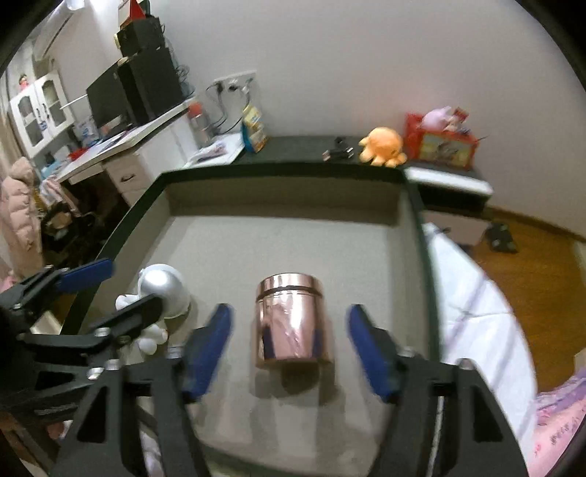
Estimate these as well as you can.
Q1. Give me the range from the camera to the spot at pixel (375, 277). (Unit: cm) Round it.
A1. 18 centimeters.

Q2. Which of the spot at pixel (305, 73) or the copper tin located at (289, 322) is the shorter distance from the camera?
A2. The copper tin located at (289, 322).

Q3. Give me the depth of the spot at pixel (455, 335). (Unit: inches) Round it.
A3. 5 inches.

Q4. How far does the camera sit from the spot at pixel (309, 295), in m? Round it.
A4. 0.13 meters.

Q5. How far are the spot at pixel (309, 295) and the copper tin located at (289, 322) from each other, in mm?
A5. 22 millimeters.

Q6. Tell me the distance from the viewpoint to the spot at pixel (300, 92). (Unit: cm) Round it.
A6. 89 centimeters.

